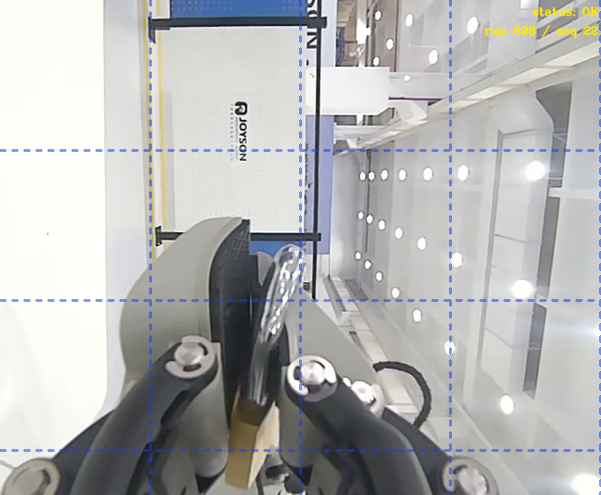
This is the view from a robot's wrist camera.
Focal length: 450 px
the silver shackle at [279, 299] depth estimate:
0.11 m.
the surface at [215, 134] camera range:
2.90 m.
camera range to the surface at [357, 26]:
6.98 m.
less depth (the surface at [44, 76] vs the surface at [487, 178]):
The surface at [44, 76].
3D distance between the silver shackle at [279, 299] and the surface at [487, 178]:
5.98 m.
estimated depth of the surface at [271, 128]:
2.90 m.
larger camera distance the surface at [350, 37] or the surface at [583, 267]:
The surface at [350, 37].
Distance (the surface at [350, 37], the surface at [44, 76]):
7.35 m.
